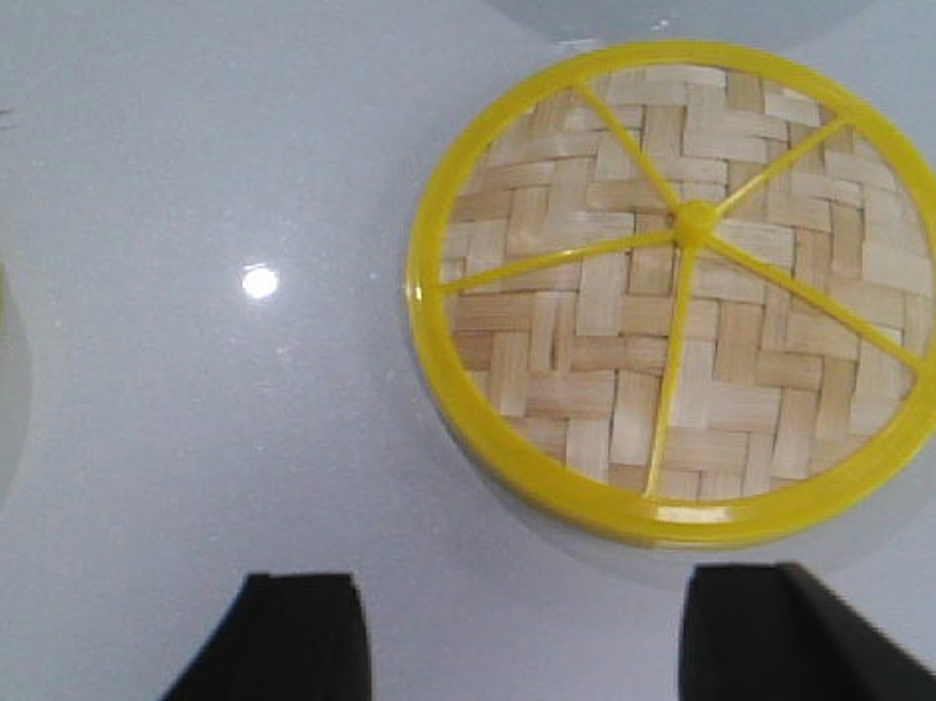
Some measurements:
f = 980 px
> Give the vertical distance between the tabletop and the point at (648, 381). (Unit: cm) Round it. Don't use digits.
three centimetres
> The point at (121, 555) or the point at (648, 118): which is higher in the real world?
the point at (648, 118)
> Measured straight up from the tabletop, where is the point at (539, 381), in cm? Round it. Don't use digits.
three centimetres
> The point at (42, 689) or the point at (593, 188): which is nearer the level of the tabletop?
the point at (42, 689)
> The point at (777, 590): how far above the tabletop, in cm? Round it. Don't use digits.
twenty-five centimetres
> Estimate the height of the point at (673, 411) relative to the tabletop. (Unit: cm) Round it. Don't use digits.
three centimetres
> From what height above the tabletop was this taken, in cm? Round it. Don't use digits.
thirty-six centimetres
